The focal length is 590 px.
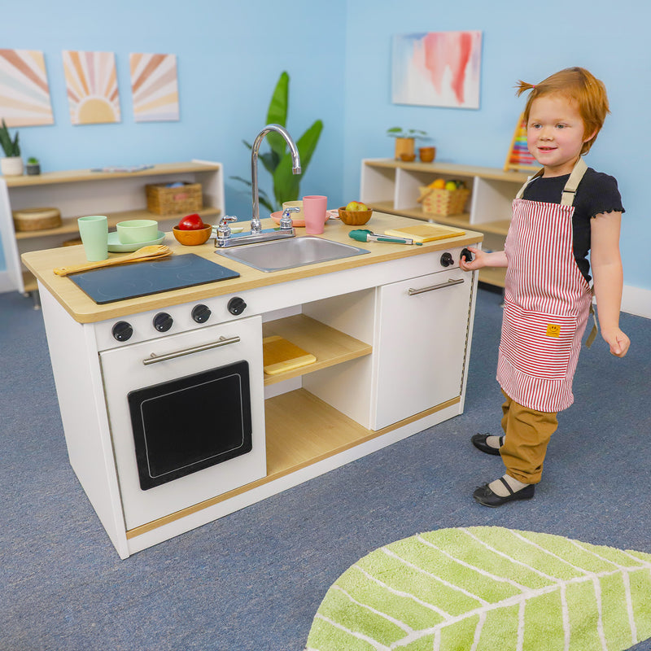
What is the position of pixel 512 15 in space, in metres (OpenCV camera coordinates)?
(1.18, -1.96, 3.75)

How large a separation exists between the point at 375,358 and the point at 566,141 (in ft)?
2.95

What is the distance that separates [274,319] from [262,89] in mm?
2904

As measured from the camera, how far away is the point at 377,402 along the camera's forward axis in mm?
2125

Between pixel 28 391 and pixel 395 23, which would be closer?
pixel 28 391

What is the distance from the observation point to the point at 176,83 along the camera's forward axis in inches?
164

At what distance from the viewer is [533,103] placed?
1.61 m

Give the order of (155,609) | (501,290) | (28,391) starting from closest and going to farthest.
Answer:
(155,609) < (28,391) < (501,290)

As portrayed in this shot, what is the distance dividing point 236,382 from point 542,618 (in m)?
1.00

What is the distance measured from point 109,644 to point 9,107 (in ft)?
10.9

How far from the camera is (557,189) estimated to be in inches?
65.3

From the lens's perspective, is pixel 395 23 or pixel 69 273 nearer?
pixel 69 273

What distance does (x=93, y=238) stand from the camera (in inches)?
66.4

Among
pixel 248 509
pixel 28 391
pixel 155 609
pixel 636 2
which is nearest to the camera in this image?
pixel 155 609

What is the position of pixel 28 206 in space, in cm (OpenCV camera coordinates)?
(-187, -75, 375)

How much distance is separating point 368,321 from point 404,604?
0.89m

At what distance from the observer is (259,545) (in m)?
1.75

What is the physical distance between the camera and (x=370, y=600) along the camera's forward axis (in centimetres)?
154

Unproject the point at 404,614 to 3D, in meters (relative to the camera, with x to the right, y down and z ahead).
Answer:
(0.20, 0.73, 1.50)

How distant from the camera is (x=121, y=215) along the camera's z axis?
397cm

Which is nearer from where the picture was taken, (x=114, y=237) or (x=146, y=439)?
(x=146, y=439)

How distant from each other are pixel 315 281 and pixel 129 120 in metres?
2.89

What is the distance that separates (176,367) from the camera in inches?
62.0
